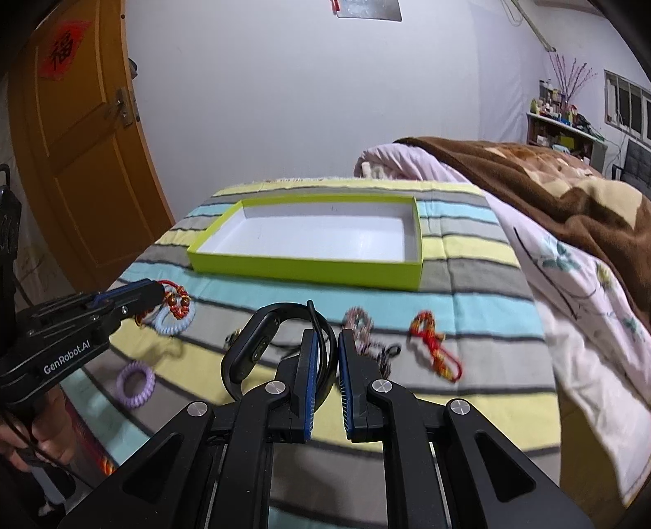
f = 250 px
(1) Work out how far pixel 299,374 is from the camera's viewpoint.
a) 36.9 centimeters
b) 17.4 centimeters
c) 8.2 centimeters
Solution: c
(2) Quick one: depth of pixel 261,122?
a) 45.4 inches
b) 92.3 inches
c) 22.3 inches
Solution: a
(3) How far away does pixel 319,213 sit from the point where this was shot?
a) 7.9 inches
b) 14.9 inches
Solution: b
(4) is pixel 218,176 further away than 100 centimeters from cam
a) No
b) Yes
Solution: b
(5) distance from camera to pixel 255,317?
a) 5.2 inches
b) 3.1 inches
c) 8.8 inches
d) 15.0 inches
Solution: a
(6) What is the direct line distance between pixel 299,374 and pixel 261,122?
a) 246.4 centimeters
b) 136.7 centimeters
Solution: b
